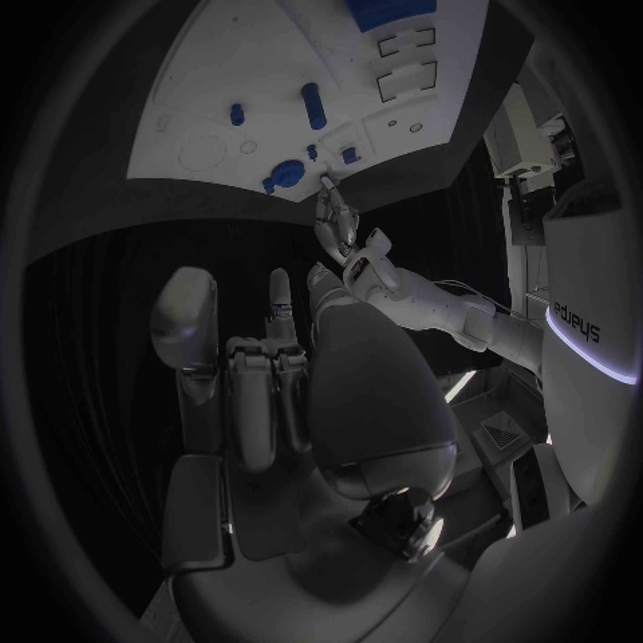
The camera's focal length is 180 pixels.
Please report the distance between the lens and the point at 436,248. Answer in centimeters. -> 107.2 centimeters
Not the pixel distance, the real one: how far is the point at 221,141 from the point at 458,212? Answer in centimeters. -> 148.3 centimeters
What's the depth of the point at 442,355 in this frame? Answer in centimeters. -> 116.5 centimeters
